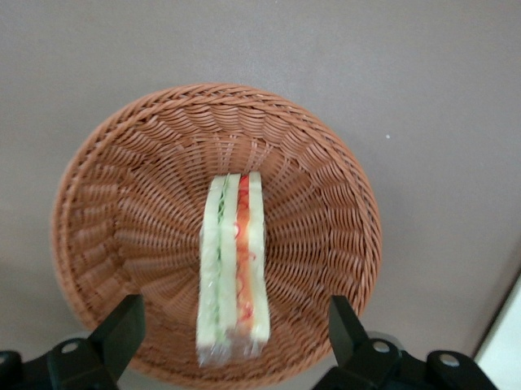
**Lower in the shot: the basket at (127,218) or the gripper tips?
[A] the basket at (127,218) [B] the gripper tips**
[B] the gripper tips

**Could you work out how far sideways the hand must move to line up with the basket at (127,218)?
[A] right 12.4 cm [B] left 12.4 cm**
[B] left 12.4 cm

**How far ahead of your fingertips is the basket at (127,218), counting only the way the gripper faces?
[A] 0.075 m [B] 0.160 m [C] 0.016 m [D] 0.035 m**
[B] 0.160 m

